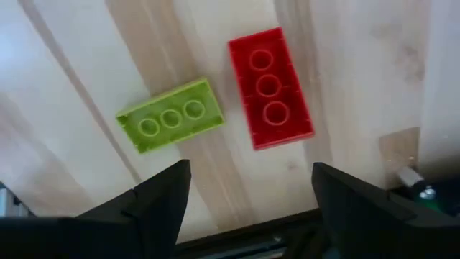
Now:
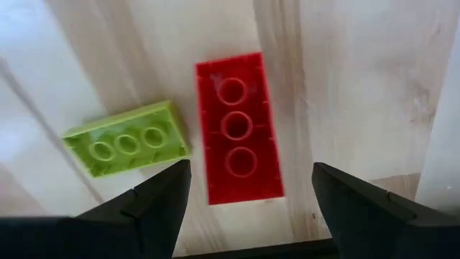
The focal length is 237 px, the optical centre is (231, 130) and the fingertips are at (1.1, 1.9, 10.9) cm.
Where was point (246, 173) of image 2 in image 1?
[281, 121]
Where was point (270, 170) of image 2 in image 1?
[300, 115]
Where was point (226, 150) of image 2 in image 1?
[262, 105]
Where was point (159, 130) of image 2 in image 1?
[198, 102]
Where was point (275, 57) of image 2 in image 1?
[291, 32]
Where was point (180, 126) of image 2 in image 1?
[216, 97]
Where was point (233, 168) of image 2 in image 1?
[270, 119]
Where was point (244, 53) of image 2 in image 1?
[266, 29]
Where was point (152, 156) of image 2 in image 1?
[192, 128]
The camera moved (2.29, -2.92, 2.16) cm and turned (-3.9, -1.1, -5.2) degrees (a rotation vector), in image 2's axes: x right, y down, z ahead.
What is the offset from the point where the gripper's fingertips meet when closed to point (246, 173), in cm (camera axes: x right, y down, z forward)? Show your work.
Match in image 1: (281, 121)
Lens distortion: small
With the camera's turn undone = (281, 121) rotated by (3.9, 1.1, 5.2) degrees = (287, 110)
Disparity in y = 110 - 173 = -63 px
Pixels from centre = 110 - 130 = -20 px
Depth = (focal length * move down - pixels from centre * move ahead) / disparity = (237 * (-2.92) - (-20) * 2.16) / (-63) = (-692.04 - (-43.2)) / (-63) = -648.84 / (-63) = 10.3 cm
Right of the camera = (x - centre x) * depth / focal length = (246 - 231) * 10.3 / 237 = 0.7 cm
Down from the camera = (y - centre y) * depth / focal length = (173 - 130) * 10.3 / 237 = 1.9 cm
Offset = (right, down, depth) - fingertips = (0.7, 1.9, 10.3) - (1.1, 1.9, 10.9) = (-0.4, 0.0, -0.6) cm
Would closing now pinch that exact spot? yes
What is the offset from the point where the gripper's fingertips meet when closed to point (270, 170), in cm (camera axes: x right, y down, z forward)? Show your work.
Match in image 1: (300, 115)
Lens distortion: small
With the camera's turn undone = (300, 115) rotated by (3.9, 1.1, 5.2) degrees = (307, 105)
Disparity in y = 105 - 170 = -65 px
Pixels from centre = 105 - 130 = -25 px
Depth = (focal length * move down - pixels from centre * move ahead) / disparity = (237 * (-2.92) - (-25) * 2.16) / (-65) = (-692.04 - (-54)) / (-65) = -638.04 / (-65) = 9.8 cm
Right of the camera = (x - centre x) * depth / focal length = (270 - 231) * 9.8 / 237 = 1.6 cm
Down from the camera = (y - centre y) * depth / focal length = (170 - 130) * 9.8 / 237 = 1.7 cm
Offset = (right, down, depth) - fingertips = (1.6, 1.7, 9.8) - (1.1, 1.9, 10.9) = (0.5, -0.2, -1.1) cm
Would closing now pinch that exact spot? yes
